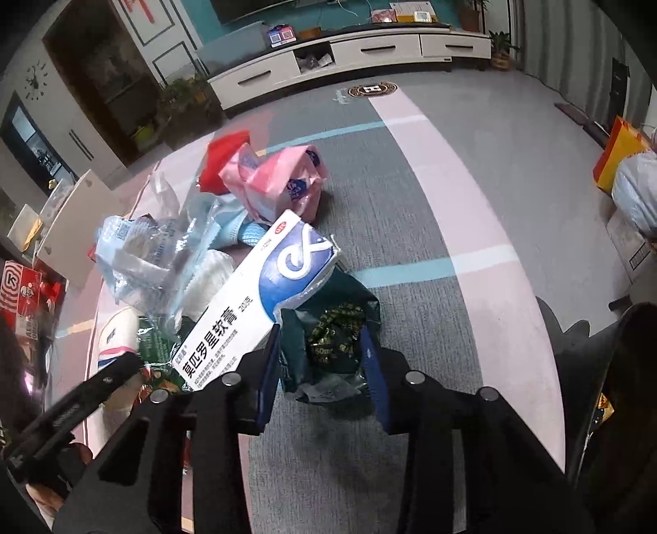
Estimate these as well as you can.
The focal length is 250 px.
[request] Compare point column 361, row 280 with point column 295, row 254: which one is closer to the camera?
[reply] Looks like point column 295, row 254.
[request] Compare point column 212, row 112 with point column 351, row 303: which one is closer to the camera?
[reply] Looks like point column 351, row 303.
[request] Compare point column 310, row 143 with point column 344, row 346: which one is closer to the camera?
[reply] Looks like point column 344, row 346.
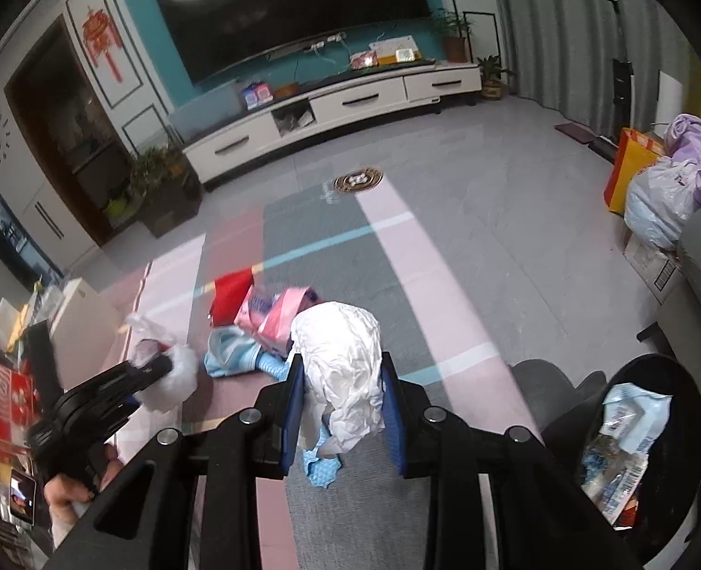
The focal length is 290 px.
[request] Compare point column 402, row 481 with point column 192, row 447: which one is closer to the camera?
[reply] Looks like point column 192, row 447.
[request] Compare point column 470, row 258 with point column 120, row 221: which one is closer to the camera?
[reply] Looks like point column 470, row 258.
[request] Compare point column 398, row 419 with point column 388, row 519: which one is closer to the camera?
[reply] Looks like point column 398, row 419.
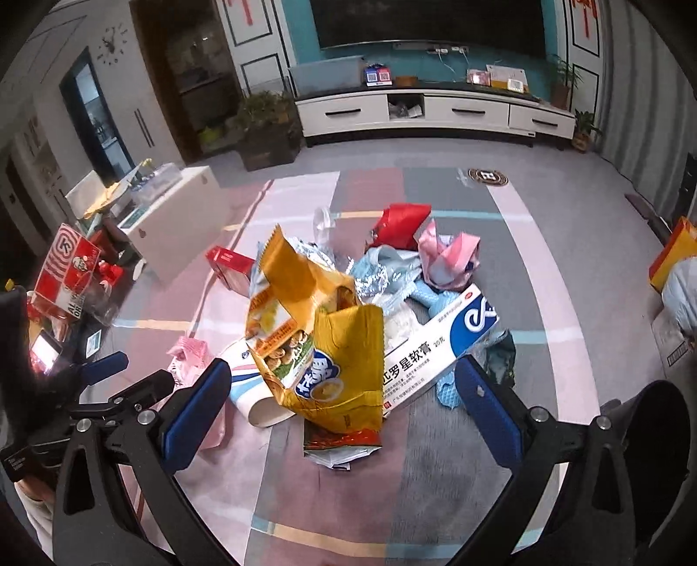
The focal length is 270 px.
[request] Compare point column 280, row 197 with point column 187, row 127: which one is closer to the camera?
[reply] Looks like point column 280, row 197.
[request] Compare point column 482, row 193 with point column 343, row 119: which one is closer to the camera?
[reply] Looks like point column 482, row 193.
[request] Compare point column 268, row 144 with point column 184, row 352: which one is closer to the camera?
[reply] Looks like point column 184, row 352.
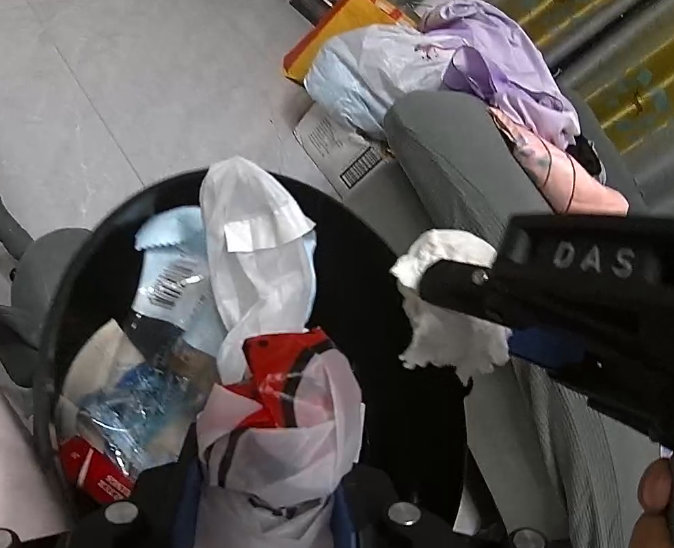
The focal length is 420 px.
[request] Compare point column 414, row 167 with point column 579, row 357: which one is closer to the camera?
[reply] Looks like point column 579, row 357.
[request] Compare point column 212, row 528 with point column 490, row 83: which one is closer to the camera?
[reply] Looks like point column 212, row 528.
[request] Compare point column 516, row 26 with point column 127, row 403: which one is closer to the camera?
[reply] Looks like point column 127, row 403.
